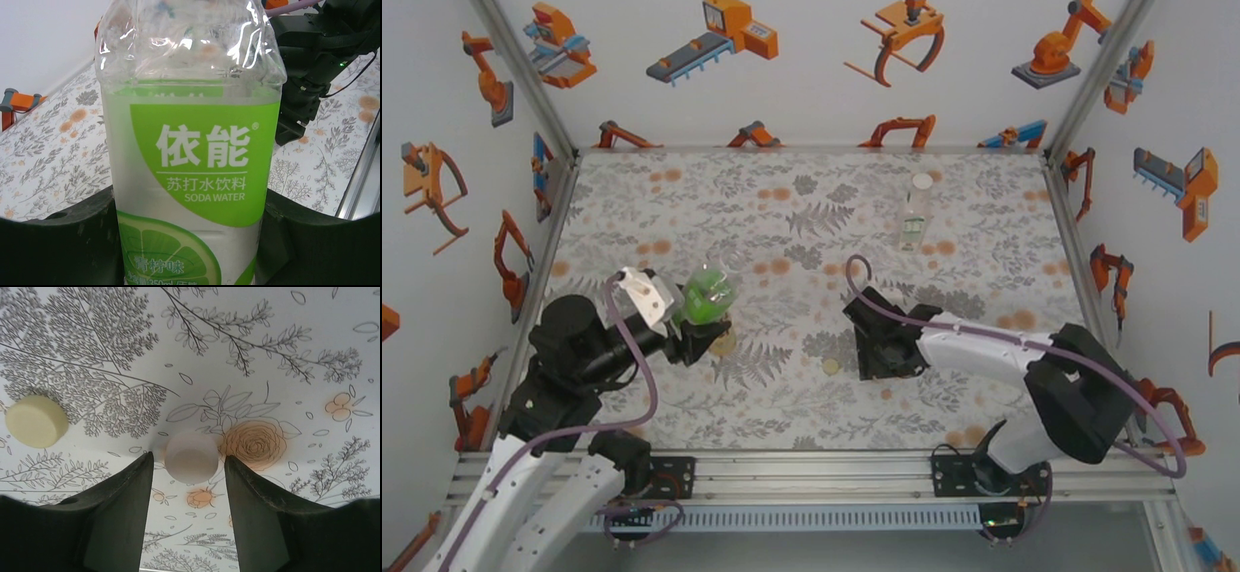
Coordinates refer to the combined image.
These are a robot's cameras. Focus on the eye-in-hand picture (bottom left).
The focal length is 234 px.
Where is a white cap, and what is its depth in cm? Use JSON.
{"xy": [191, 456], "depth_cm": 13.5}
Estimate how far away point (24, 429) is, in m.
0.132
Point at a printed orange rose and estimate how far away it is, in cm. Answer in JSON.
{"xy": [256, 444], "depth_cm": 14.3}
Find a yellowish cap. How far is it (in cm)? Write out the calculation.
Position in the image: (37, 421)
Opposite edges: (17, 440), (55, 402)
Span in the image = sqrt((55 - 17)^2 + (440 - 402)^2) = 54 px
Actual span ≈ 3.2 cm
Depth = focal length * actual span / span in the image = 234 * 3.2 / 54 = 13.9 cm
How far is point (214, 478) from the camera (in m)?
0.158
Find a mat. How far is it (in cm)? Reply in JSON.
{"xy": [285, 358], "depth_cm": 11.6}
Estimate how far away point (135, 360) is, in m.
0.120
